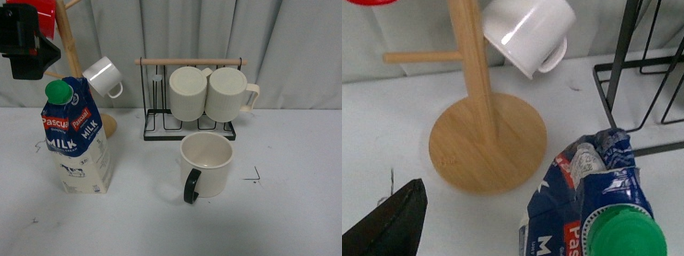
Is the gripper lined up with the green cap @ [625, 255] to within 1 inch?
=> no
